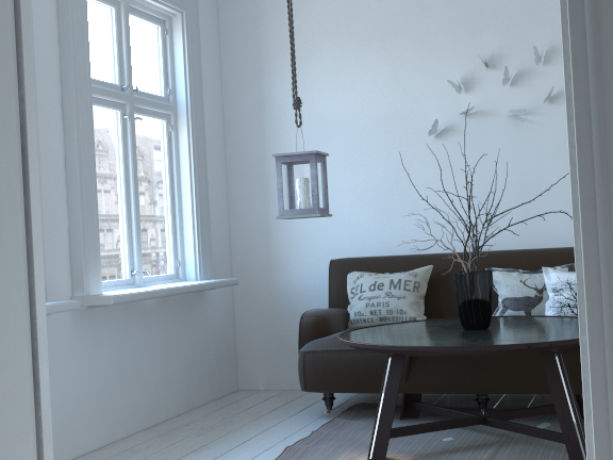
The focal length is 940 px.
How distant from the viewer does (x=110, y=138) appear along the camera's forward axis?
500 centimetres

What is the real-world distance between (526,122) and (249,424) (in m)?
2.36

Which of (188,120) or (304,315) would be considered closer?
(304,315)

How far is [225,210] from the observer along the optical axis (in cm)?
615

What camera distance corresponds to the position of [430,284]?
5.48m

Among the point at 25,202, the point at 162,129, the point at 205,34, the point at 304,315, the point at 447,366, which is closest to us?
the point at 25,202

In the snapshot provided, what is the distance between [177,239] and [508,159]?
2.01m

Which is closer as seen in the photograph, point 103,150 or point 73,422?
point 73,422

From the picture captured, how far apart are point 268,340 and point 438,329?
187cm

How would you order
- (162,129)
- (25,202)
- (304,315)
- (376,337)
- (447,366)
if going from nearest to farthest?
(25,202), (376,337), (447,366), (304,315), (162,129)

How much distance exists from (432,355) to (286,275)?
91.5 inches

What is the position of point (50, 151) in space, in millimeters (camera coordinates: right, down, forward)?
(-1184, -362, 4343)

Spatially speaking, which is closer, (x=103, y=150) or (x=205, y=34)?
(x=103, y=150)

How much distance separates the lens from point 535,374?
4583 millimetres

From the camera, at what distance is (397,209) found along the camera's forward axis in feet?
19.1

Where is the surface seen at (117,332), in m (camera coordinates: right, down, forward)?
(-0.97, 0.53, 4.81)

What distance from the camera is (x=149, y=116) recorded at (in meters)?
5.38

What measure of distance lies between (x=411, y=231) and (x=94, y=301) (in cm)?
218

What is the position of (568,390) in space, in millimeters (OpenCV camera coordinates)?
(1072, 655, 3880)

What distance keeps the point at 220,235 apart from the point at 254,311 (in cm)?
54

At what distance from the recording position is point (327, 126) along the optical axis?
5.97 meters

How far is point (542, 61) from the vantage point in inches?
216

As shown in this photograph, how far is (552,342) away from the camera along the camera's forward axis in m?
3.75
